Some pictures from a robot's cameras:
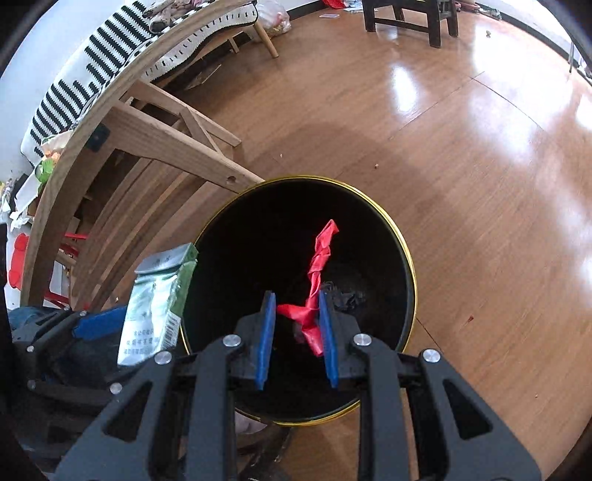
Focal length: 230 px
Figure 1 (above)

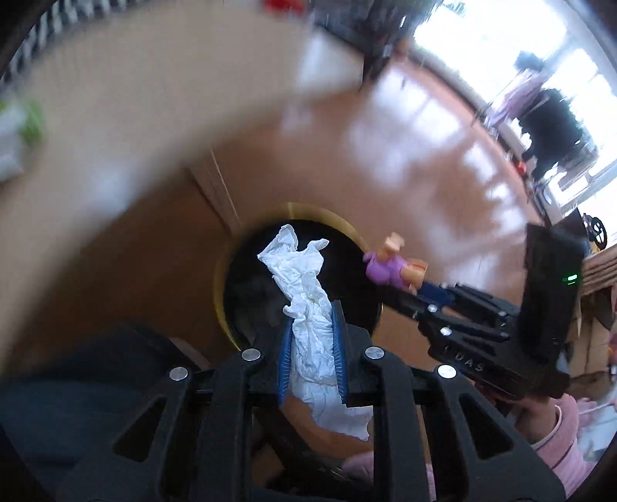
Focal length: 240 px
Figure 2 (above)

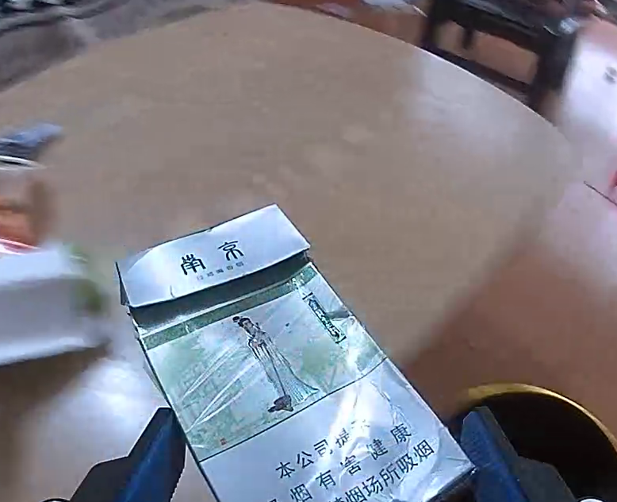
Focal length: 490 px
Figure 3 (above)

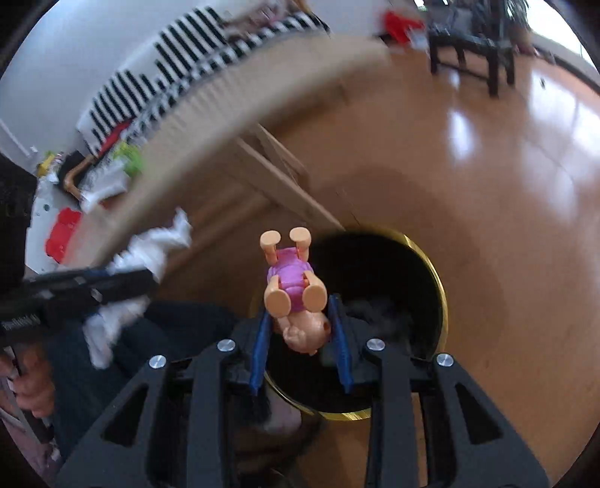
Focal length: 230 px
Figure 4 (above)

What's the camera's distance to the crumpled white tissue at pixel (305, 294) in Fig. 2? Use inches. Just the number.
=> 5.0
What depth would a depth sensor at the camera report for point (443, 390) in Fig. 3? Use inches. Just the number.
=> 28.1
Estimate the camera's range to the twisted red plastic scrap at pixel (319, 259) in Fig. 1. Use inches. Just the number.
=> 5.4
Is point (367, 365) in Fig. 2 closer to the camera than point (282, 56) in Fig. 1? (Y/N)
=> Y
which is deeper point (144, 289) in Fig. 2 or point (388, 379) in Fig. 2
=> point (144, 289) in Fig. 2
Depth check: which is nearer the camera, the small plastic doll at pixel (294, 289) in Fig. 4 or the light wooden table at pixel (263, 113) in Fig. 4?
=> small plastic doll
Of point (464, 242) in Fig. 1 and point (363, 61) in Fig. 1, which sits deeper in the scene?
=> point (363, 61) in Fig. 1
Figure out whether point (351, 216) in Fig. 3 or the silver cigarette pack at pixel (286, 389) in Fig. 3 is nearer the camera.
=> silver cigarette pack at pixel (286, 389) in Fig. 3
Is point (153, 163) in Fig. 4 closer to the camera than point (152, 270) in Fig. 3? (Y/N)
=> N
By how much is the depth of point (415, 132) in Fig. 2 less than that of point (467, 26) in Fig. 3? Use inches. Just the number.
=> 7.9
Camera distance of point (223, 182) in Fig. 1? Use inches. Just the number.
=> 13.0
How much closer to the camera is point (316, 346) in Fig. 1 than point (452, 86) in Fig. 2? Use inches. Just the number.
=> 75.8
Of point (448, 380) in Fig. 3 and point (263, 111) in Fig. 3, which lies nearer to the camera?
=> point (263, 111) in Fig. 3
